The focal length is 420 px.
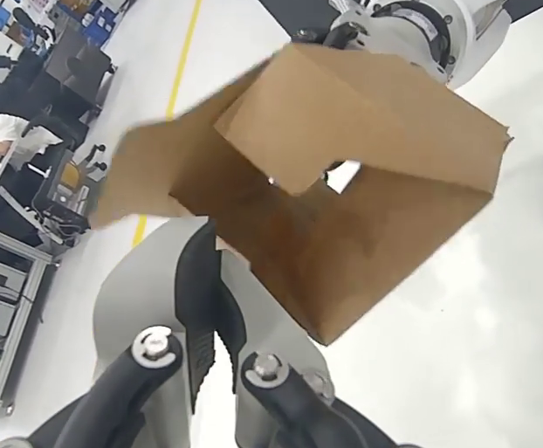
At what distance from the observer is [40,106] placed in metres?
3.552

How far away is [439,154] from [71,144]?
382.2cm

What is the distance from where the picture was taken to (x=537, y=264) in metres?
0.402

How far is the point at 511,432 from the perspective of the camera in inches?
13.84

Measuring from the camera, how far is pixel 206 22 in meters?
3.271

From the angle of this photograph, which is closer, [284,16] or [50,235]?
[284,16]

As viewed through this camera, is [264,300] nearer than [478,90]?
Yes

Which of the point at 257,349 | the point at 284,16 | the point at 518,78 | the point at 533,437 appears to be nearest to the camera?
the point at 257,349

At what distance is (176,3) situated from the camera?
13.338 ft

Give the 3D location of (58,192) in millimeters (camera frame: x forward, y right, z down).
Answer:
(2845, -1531, -236)

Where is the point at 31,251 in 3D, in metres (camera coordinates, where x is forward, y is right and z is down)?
(2.924, -1.806, 0.194)

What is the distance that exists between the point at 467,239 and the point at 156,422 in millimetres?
435

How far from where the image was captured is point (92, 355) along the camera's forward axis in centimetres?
210.7

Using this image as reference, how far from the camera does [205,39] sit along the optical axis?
3131 millimetres

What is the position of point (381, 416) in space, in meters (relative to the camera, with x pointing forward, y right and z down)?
(0.422, 0.112, 0.194)

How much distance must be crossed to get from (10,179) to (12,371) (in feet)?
4.700

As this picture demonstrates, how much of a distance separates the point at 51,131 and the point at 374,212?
365.9 cm

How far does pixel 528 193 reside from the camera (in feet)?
1.439

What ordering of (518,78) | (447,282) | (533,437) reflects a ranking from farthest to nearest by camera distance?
(518,78)
(447,282)
(533,437)

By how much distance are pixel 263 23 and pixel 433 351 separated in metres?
2.570

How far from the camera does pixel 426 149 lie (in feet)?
0.464

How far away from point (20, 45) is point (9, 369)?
3343 millimetres

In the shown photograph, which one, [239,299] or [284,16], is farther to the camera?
[284,16]
